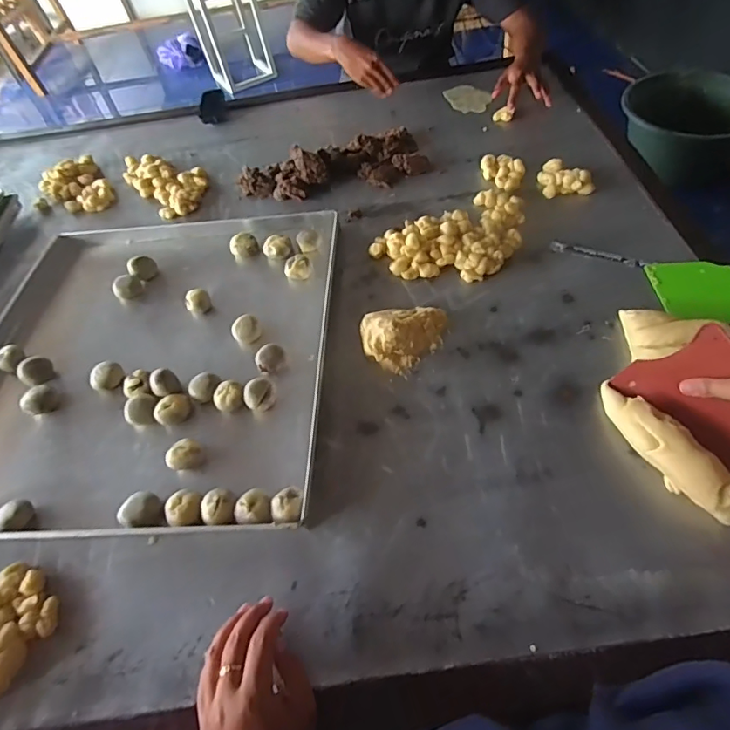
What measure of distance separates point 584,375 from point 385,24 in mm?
1039

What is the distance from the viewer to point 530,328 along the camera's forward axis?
644 mm

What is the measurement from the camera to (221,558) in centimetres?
54.1

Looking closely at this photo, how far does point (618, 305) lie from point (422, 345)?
0.892 feet

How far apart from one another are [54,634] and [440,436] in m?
0.436

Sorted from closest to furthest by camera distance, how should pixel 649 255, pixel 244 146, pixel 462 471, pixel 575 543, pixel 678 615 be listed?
pixel 678 615
pixel 575 543
pixel 462 471
pixel 649 255
pixel 244 146

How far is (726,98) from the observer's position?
5.398 ft

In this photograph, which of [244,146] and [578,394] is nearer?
[578,394]

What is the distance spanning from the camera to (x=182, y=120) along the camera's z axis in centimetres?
108.4

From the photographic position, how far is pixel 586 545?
0.496 metres

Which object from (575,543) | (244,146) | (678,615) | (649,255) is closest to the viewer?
(678,615)

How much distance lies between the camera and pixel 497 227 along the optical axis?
2.474 feet

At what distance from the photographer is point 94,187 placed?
0.965m

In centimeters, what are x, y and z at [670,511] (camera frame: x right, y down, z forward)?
(31.0, 14.4, 49.4)

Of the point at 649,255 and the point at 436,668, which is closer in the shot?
the point at 436,668

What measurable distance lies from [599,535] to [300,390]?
15.26 inches

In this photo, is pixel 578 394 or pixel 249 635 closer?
pixel 249 635

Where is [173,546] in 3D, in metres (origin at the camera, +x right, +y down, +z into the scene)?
(-0.199, 0.186, 0.558)

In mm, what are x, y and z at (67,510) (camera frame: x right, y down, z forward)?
(-327, 156, 592)

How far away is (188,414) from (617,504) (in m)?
0.515

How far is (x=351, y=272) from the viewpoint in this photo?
2.427 ft

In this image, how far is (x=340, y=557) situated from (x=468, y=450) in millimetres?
181

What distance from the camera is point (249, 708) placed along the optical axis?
41.7 cm
